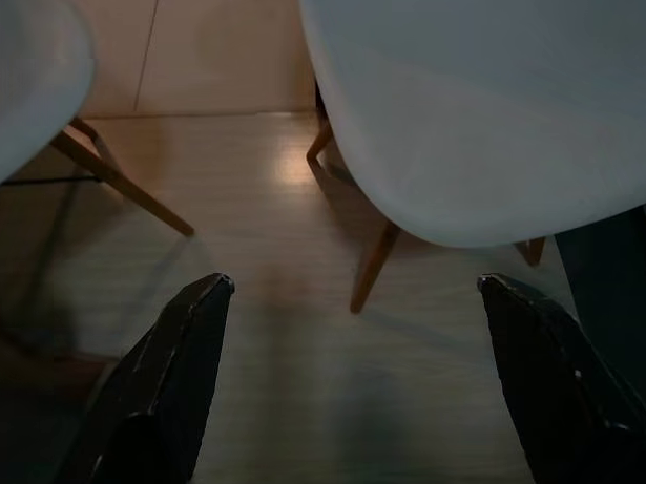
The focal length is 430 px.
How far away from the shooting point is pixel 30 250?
84.0 centimetres

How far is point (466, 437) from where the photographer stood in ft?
2.53

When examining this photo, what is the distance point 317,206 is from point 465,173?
0.47m

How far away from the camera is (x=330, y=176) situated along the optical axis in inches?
35.21

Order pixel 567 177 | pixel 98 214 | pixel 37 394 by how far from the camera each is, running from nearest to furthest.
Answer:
pixel 567 177, pixel 37 394, pixel 98 214

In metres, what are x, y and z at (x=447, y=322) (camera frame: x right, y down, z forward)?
(0.235, 0.153, 0.802)

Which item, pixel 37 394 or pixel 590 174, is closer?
pixel 590 174

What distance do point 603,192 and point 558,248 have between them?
455mm

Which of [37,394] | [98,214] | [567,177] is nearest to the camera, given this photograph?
[567,177]

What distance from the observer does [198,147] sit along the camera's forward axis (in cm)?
91.4

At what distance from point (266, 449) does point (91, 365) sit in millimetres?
346

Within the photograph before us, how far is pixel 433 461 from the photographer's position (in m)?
0.77

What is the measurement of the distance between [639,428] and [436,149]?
1.306 ft

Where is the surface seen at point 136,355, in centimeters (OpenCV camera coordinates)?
(-3.2, 1.9, 7.3)

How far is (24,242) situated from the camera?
84.5cm

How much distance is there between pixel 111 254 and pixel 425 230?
0.67 metres

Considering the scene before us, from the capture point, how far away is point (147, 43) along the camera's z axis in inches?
42.25

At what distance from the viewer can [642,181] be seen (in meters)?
0.42

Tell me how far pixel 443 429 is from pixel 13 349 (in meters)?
0.77

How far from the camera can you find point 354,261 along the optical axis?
832mm

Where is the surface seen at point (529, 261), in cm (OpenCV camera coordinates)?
(39.9, 3.9, 81.7)

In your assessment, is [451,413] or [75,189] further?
[75,189]

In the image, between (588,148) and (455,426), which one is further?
(455,426)
